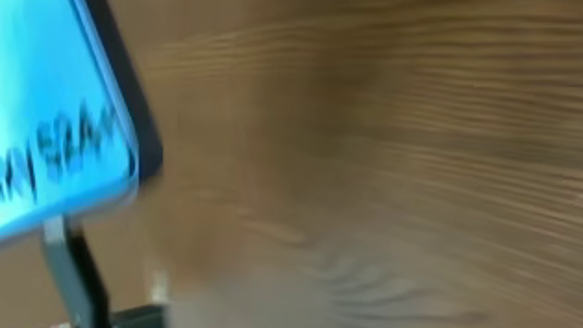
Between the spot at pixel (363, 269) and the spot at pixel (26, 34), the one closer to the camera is the spot at pixel (26, 34).
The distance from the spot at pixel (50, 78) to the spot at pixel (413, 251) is 27.1 centimetres.
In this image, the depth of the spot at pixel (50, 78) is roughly 11.2 centimetres.
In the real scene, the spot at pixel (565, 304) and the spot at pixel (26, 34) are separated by 24.0 centimetres, point to point.
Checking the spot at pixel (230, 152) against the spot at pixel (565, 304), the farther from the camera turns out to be the spot at pixel (230, 152).
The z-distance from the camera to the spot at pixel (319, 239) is 44.6 centimetres.
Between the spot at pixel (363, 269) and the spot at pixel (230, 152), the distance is 22.5 centimetres.
